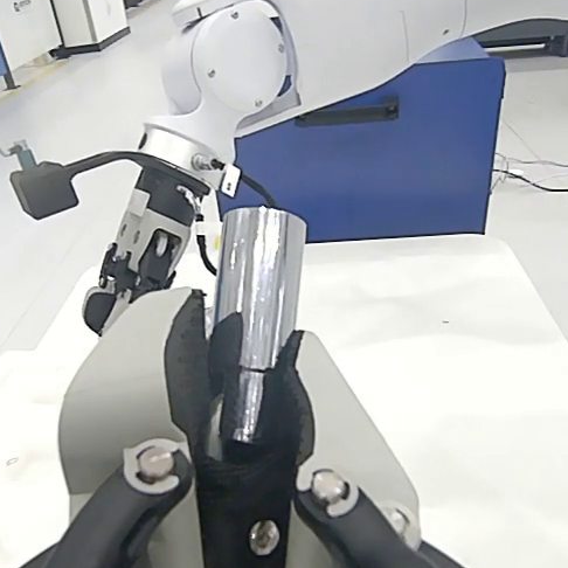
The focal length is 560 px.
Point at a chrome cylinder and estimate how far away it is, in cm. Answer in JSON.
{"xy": [262, 241], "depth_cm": 13.2}
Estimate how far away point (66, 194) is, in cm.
39.8
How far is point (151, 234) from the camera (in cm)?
44.4
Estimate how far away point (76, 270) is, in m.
2.159
